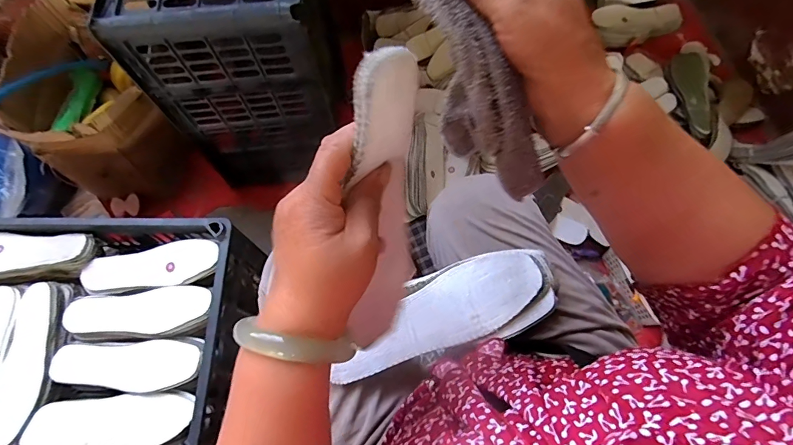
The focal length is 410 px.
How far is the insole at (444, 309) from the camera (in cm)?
39.6
